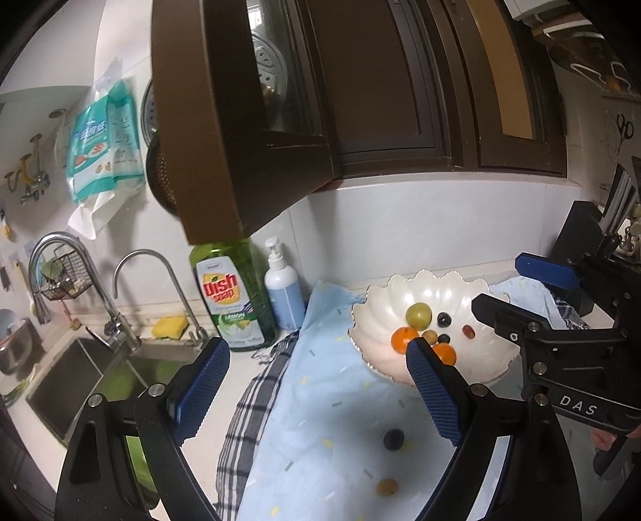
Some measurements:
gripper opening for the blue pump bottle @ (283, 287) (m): 0.057
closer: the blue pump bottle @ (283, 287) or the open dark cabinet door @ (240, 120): open dark cabinet door
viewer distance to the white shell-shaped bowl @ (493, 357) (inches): 11.1
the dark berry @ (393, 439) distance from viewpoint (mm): 232
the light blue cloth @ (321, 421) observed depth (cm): 28.6
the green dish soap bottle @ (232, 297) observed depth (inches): 15.1
